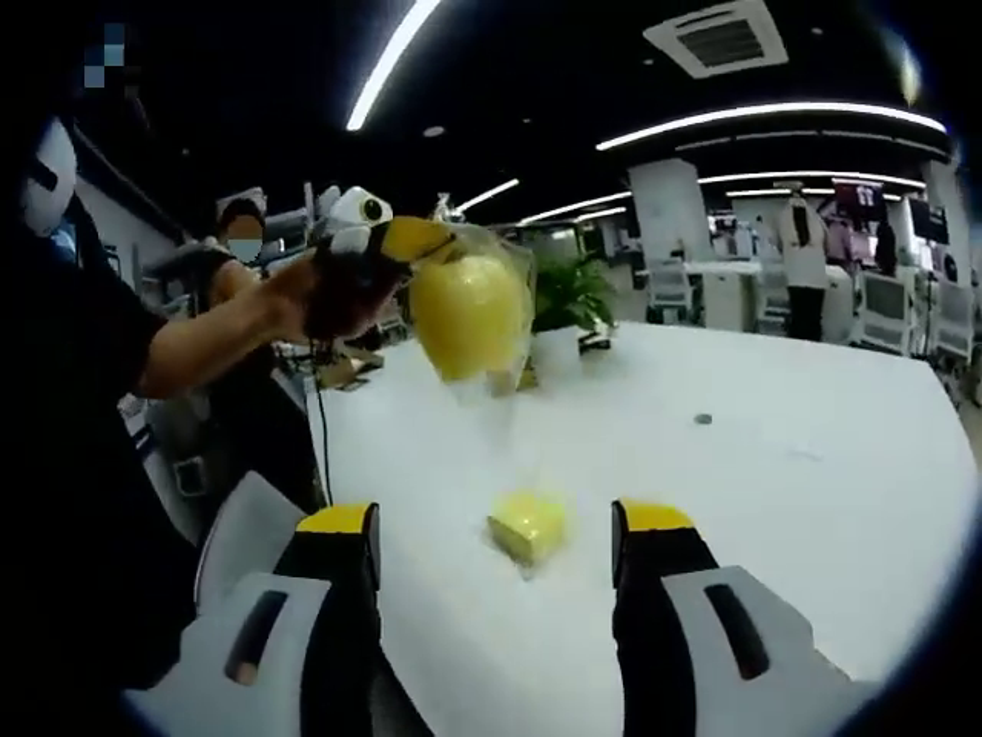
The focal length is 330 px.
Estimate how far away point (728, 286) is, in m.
2.301
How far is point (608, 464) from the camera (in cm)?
46.4
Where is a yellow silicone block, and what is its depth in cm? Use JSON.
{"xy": [527, 522], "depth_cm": 33.9}
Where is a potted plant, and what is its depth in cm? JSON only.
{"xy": [574, 292], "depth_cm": 78.3}
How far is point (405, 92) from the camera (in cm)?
201.7
